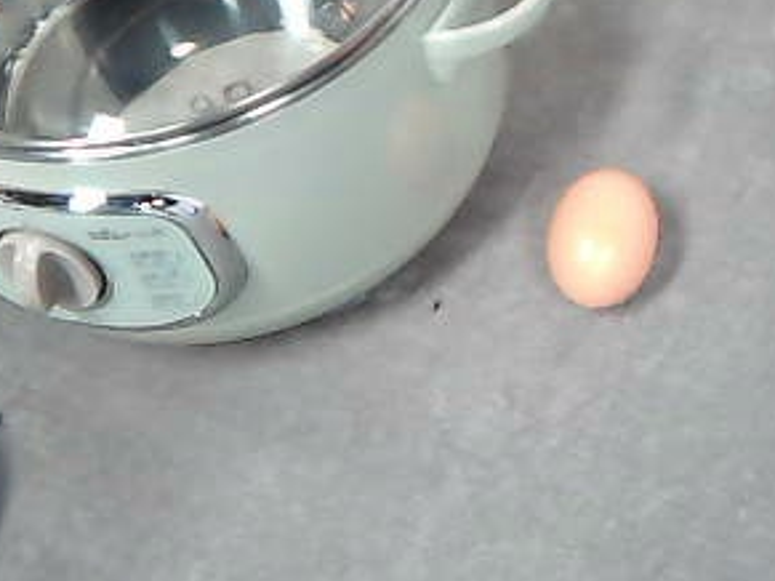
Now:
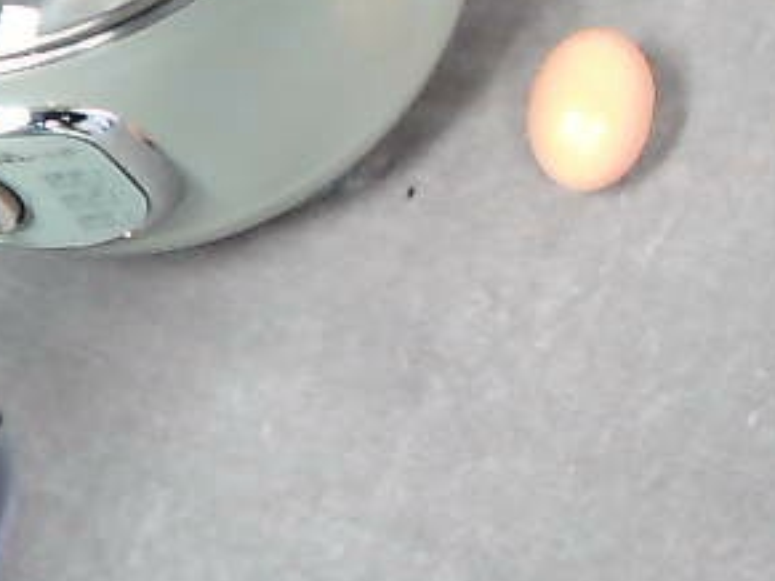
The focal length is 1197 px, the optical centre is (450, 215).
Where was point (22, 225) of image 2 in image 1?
[101, 301]
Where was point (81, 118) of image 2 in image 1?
[172, 203]
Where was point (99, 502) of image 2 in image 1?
[136, 570]
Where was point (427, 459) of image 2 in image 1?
[445, 541]
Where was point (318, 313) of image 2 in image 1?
[349, 407]
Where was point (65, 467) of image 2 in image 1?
[105, 538]
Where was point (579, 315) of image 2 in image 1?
[587, 418]
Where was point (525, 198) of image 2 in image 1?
[540, 315]
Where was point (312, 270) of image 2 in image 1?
[345, 369]
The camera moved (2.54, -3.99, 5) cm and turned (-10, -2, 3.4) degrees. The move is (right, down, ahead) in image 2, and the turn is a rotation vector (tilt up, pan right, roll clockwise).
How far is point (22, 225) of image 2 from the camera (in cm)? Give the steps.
Same point in image 1: (101, 301)
Lens distortion: small
Corrected for the turn = (101, 301) rotated by (10, 2, -3.4) degrees = (145, 111)
Parallax in x = 145 − 22 = 123 px
Pixels from centre = 145 − 450 = -305 px
Depth = (focal length × move right − pixels from centre × move ahead) ÷ parallax = (1197 × 2.54 − (-305) × 5) ÷ 123 = (3040.38 − (-1525)) ÷ 123 = 4565.38 ÷ 123 = 37.1 cm
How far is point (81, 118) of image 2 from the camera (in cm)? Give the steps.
Same point in image 1: (172, 203)
Lens distortion: small
Corrected for the turn = (172, 203) rotated by (10, 2, -3.4) degrees = (205, 8)
Parallax in x = 205 − 81 = 124 px
Pixels from centre = 205 − 450 = -245 px
Depth = (focal length × move right − pixels from centre × move ahead) ÷ parallax = (1197 × 2.54 − (-245) × 5) ÷ 124 = (3040.38 − (-1225)) ÷ 124 = 4265.38 ÷ 124 = 34.4 cm
